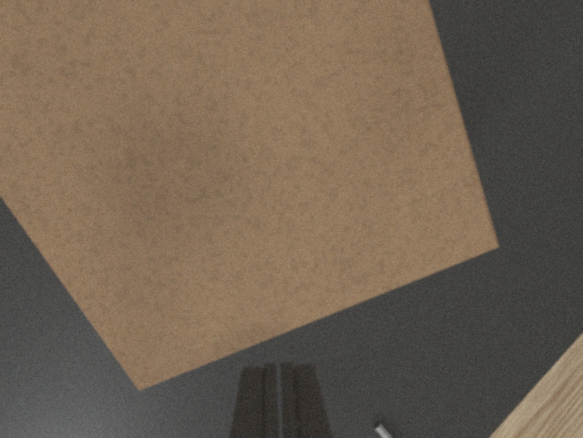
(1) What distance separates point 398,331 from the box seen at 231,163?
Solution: ~10.5 centimeters
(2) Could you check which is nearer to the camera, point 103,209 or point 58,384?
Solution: Point 103,209
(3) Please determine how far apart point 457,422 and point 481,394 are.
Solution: ~1.6 centimeters
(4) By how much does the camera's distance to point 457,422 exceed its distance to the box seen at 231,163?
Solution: ~9.3 centimeters
